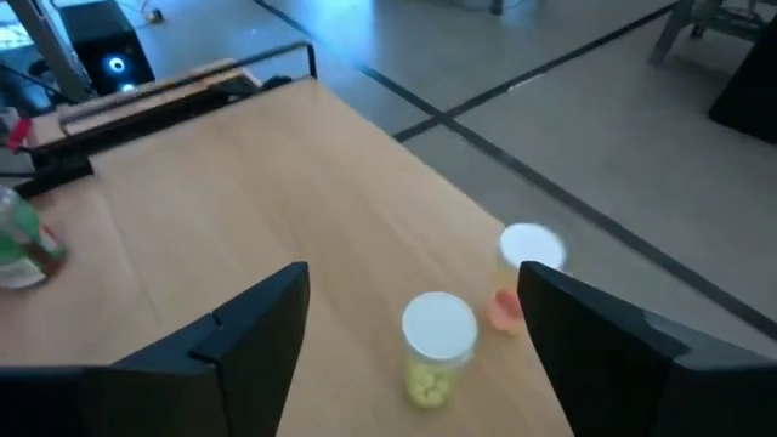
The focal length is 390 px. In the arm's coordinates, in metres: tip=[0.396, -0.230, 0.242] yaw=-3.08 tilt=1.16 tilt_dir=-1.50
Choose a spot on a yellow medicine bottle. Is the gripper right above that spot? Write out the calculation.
Yellow medicine bottle: pixel (438, 317)
Spot straight below the gripper: (419, 341)
Gap right in the image ~ 0.008 m
Gap up in the image ~ 0.009 m
Image right, in the arm's axes = (cos(yaw), sin(yaw)) = (cos(-3.08), sin(-3.08)) = (-0.998, -0.062)
Image up, in the arm's axes = (-sin(yaw), cos(yaw)) = (0.062, -0.998)
Move = gap right * image right + gap up * image up = 0.008 * (-0.998, -0.062) + 0.009 * (0.062, -0.998) = (-0.007, -0.009) m
New position = tip + move = (0.396, -0.230) + (-0.007, -0.009) = (0.389, -0.239) m
Distance to move = sqrt((-0.007)**2 + (-0.009)**2) = 0.011 m
Lined up (within 0.02 m)? 0.011 < 0.02, so yes
